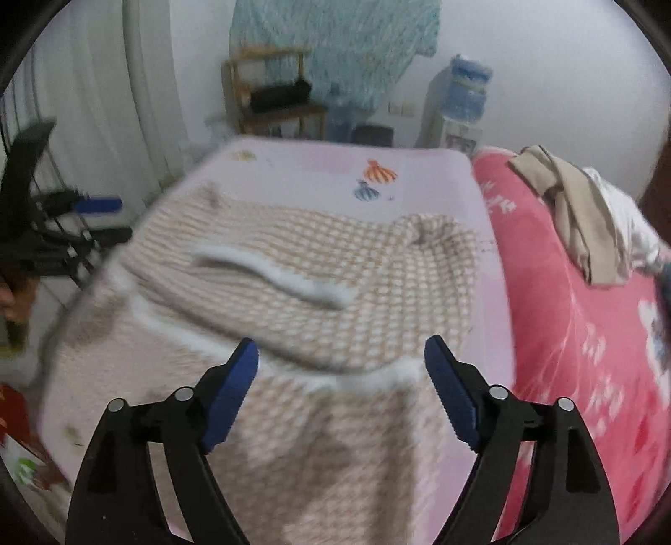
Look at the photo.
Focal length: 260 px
nearer to lens (the point at (452, 201) / the point at (222, 287)): The point at (222, 287).
greater camera distance (the point at (203, 219), the point at (362, 82)): The point at (362, 82).
the point at (292, 220) camera depth: 0.292 m.
depth at the point at (552, 330): 0.205 m.
